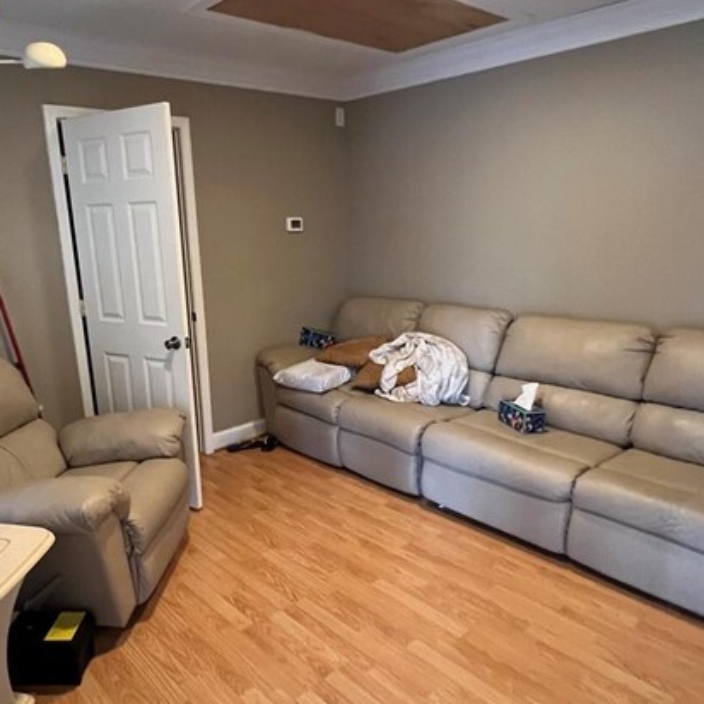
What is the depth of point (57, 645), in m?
1.994
